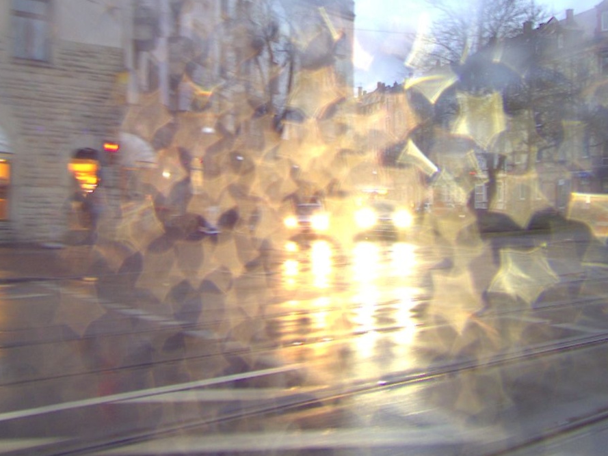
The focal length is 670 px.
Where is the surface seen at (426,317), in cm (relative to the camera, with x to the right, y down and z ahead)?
(486, 345, 2829)

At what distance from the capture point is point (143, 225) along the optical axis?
2666cm

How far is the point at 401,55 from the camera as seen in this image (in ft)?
104

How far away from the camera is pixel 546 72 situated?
36.6 metres

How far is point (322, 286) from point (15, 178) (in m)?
11.4

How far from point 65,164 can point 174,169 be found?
1515cm

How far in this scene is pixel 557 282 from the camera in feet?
60.5

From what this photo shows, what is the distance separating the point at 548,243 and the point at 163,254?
10.0m

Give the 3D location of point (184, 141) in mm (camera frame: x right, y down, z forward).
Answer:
(-6165, -4217, 33855)

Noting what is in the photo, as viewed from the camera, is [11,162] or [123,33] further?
[123,33]

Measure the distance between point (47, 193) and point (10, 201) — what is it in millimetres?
1086

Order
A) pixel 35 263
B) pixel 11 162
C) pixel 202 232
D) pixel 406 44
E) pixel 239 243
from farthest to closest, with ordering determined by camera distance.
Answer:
pixel 406 44 > pixel 202 232 > pixel 239 243 > pixel 11 162 > pixel 35 263

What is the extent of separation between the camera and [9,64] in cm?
1827

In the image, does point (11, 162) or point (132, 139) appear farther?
point (132, 139)

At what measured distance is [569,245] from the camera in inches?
722

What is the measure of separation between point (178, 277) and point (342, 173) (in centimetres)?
4183

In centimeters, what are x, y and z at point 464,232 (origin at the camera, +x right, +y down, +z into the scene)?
(649, 14, 2852)

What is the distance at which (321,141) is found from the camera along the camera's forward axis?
51067 mm

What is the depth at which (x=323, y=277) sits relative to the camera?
12.8 meters

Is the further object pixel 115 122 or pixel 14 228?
pixel 115 122

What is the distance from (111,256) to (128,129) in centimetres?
998

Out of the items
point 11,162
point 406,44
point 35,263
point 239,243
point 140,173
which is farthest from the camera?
point 406,44

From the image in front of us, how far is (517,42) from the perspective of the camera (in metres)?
38.0
